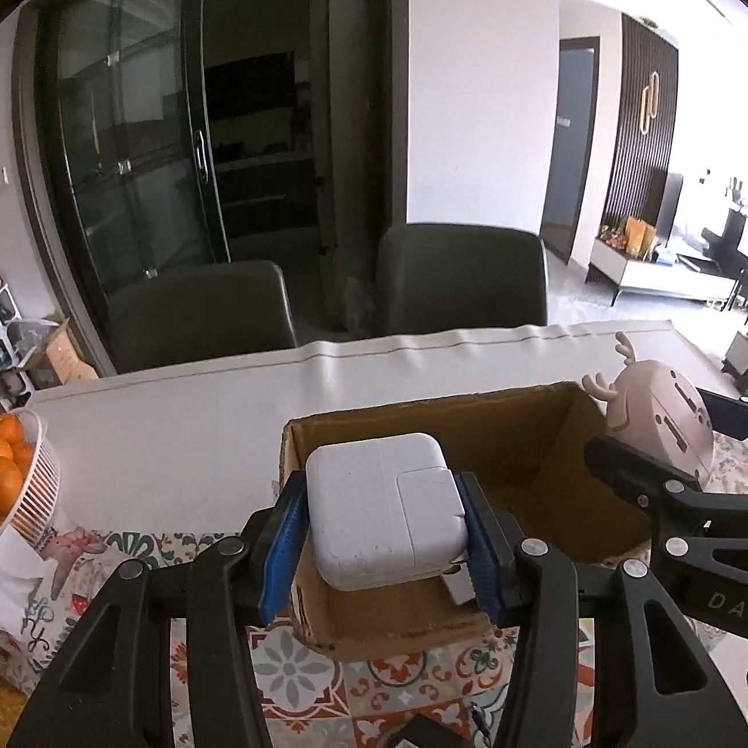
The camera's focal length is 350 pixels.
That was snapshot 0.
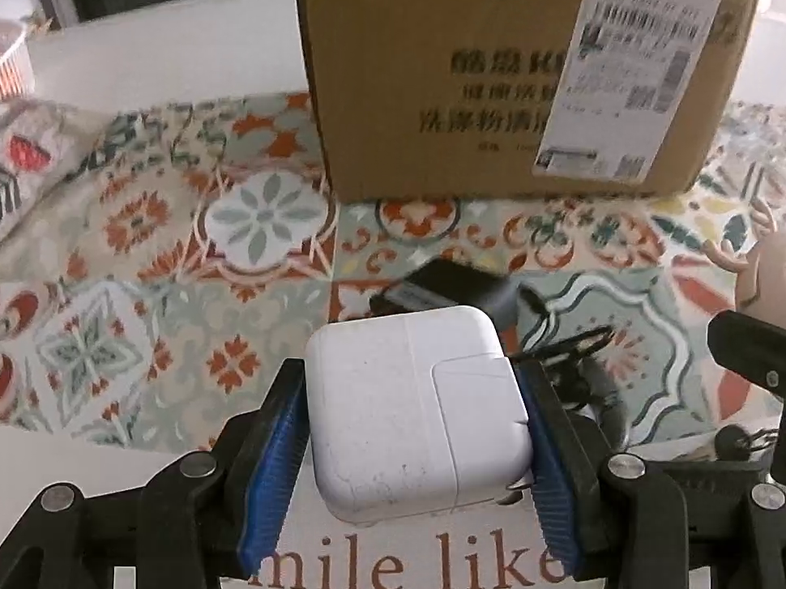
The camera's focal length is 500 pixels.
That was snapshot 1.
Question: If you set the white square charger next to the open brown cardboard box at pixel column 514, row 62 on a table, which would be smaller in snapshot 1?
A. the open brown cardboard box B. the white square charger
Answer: B.

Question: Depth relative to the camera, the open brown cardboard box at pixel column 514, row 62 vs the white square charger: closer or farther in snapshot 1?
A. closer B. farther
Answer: B.

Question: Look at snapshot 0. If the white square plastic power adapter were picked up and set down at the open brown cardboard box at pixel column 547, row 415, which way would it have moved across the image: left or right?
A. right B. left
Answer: A.

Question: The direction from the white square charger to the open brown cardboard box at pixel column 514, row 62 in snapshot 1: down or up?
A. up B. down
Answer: A.

